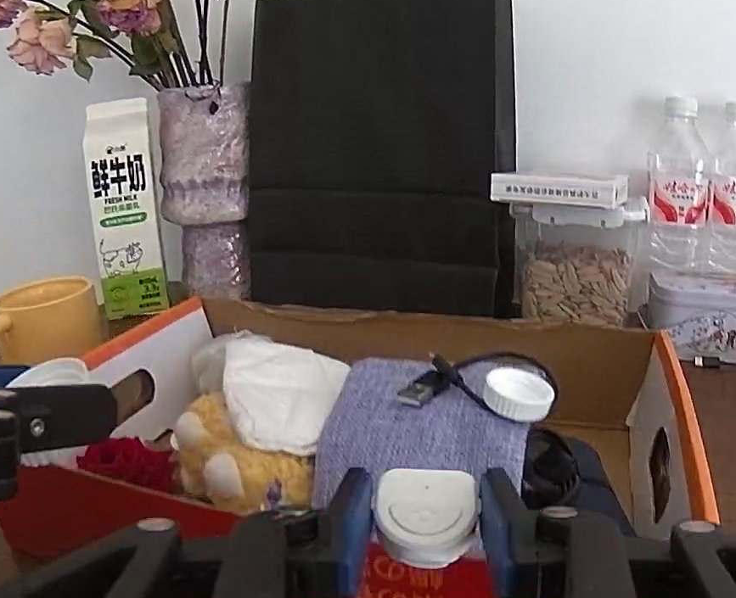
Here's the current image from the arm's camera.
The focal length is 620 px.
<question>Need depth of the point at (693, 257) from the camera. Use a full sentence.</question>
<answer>The point at (693, 257) has a depth from the camera of 53.9 centimeters.</answer>
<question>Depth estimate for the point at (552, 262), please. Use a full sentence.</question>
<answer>Looking through the camera, the point at (552, 262) is about 52.7 centimeters away.</answer>
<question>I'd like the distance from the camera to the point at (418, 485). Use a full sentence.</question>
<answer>The depth of the point at (418, 485) is 14.4 centimeters.</answer>
